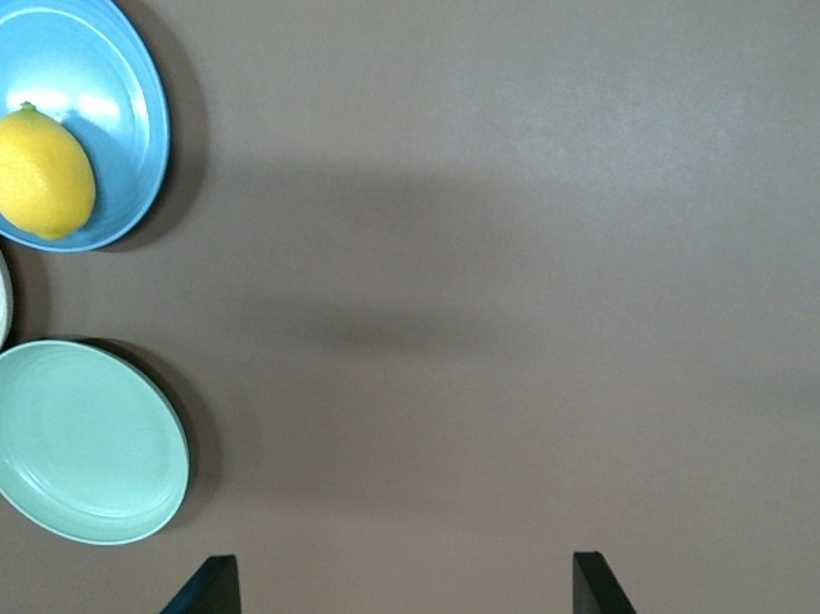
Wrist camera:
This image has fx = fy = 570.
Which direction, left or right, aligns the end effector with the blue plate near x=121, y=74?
left
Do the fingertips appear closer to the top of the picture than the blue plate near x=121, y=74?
no
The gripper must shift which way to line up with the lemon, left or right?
left
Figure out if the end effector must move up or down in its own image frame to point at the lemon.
up
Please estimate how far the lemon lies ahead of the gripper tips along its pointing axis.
24.0 centimeters
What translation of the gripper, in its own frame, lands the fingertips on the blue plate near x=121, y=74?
left 22.1 centimeters, up 23.3 centimeters, forward 27.4 centimeters
